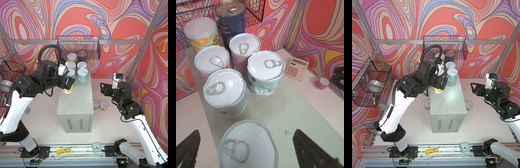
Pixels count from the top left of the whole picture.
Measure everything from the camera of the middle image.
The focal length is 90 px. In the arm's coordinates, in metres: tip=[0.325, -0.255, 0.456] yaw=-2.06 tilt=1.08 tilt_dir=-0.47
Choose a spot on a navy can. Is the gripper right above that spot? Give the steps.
Navy can: at (230, 22)
Going straight down, the gripper lands at: (246, 140)
Offset right in the image ≈ -0.035 m
Offset up in the image ≈ 0.216 m
Image right, in the arm's axes = (cos(yaw), sin(yaw)) = (cos(-2.06), sin(-2.06)) = (-0.470, -0.883)
Image up, in the arm's axes = (-sin(yaw), cos(yaw)) = (0.883, -0.470)
Move = offset right × image right + offset up × image up = -0.035 × (-0.470, -0.883) + 0.216 × (0.883, -0.470) = (0.207, -0.071) m
Goal = tip + move = (0.325, -0.255) + (0.207, -0.071) = (0.532, -0.326) m
Length of the move = √(0.207² + (-0.071)²) = 0.219 m
Lined up (within 0.02 m)? 0.219 ≥ 0.02, so no
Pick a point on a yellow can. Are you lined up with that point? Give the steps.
Yellow can: at (207, 42)
Going straight down, the gripper lands at: (246, 140)
Offset right in the image ≈ -0.090 m
Offset up in the image ≈ 0.189 m
Image right, in the arm's axes = (cos(yaw), sin(yaw)) = (cos(-2.06), sin(-2.06)) = (-0.470, -0.883)
Image up, in the arm's axes = (-sin(yaw), cos(yaw)) = (0.883, -0.470)
Move = offset right × image right + offset up × image up = -0.090 × (-0.470, -0.883) + 0.189 × (0.883, -0.470) = (0.209, -0.009) m
Goal = tip + move = (0.325, -0.255) + (0.209, -0.009) = (0.534, -0.264) m
Length of the move = √(0.209² + (-0.009)²) = 0.209 m
Lined up (within 0.02 m)? 0.209 ≥ 0.02, so no
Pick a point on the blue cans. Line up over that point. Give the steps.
Blue cans: at (226, 93)
Going straight down, the gripper lands at: (246, 140)
Offset right in the image ≈ -0.034 m
Offset up in the image ≈ 0.067 m
Image right, in the arm's axes = (cos(yaw), sin(yaw)) = (cos(-2.06), sin(-2.06)) = (-0.470, -0.883)
Image up, in the arm's axes = (-sin(yaw), cos(yaw)) = (0.883, -0.470)
Move = offset right × image right + offset up × image up = -0.034 × (-0.470, -0.883) + 0.067 × (0.883, -0.470) = (0.075, -0.001) m
Goal = tip + move = (0.325, -0.255) + (0.075, -0.001) = (0.400, -0.256) m
Length of the move = √(0.075² + (-0.001)²) = 0.075 m
Lined up already (within 0.02 m)? 0.075 ≥ 0.02, so no
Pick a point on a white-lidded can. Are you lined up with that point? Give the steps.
White-lidded can: at (200, 28)
Going straight down, the gripper lands at: (246, 140)
Offset right in the image ≈ -0.103 m
Offset up in the image ≈ 0.206 m
Image right, in the arm's axes = (cos(yaw), sin(yaw)) = (cos(-2.06), sin(-2.06)) = (-0.470, -0.883)
Image up, in the arm's axes = (-sin(yaw), cos(yaw)) = (0.883, -0.470)
Move = offset right × image right + offset up × image up = -0.103 × (-0.470, -0.883) + 0.206 × (0.883, -0.470) = (0.230, -0.006) m
Goal = tip + move = (0.325, -0.255) + (0.230, -0.006) = (0.555, -0.261) m
Length of the move = √(0.230² + (-0.006)²) = 0.230 m
Lined up (within 0.02 m)? 0.230 ≥ 0.02, so no
